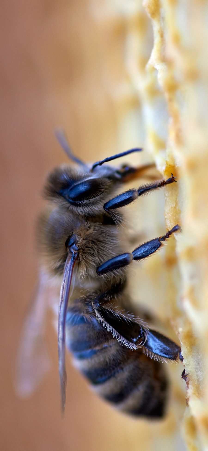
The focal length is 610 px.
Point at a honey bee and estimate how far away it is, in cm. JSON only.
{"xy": [97, 288], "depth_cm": 2.8}
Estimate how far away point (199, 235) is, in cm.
2.4
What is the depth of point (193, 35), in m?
0.024
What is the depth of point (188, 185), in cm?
2.4
